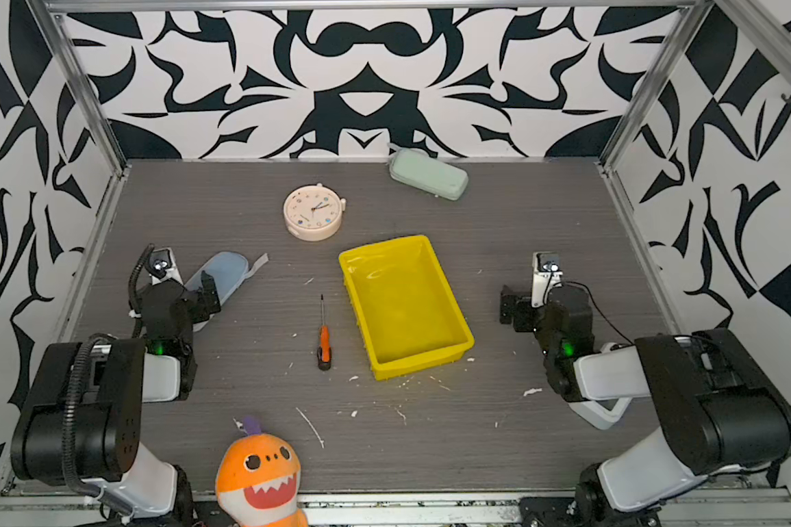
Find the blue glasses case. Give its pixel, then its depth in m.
(229, 270), 1.018 m
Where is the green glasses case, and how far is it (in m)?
(413, 168), 1.193 m
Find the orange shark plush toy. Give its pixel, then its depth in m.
(256, 482), 0.713 m
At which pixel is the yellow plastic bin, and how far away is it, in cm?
(410, 317), 98.7 cm
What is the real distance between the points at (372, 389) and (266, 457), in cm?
22.6
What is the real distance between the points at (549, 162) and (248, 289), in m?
0.78
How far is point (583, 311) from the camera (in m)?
0.73
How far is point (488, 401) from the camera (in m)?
0.88
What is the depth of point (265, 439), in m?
0.77
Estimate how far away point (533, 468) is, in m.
0.81
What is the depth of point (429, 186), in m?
1.17
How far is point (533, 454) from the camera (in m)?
0.82
